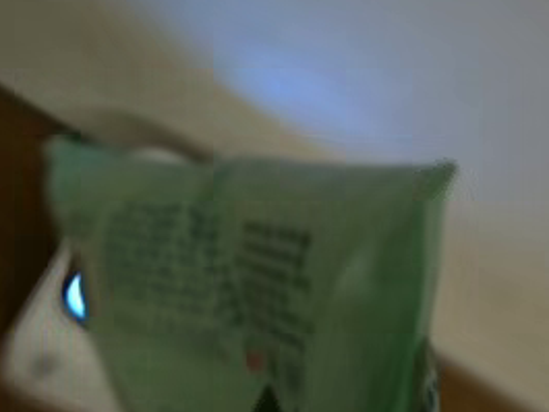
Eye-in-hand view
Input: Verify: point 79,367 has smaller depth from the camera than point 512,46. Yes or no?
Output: no
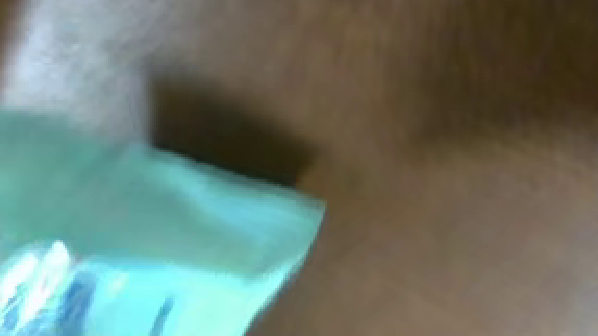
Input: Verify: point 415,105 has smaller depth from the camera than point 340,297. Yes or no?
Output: yes
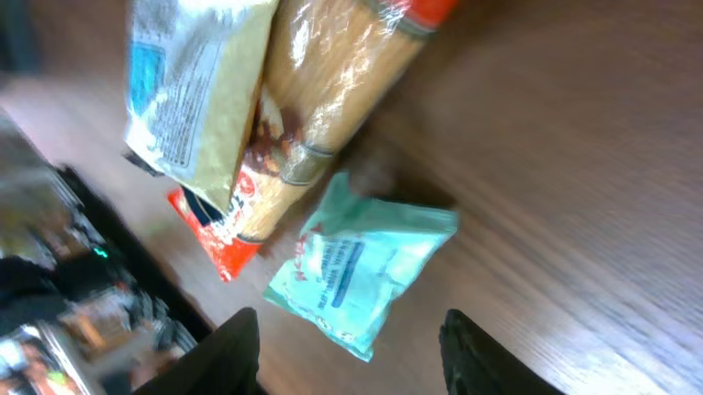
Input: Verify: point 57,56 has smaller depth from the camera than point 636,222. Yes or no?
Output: no
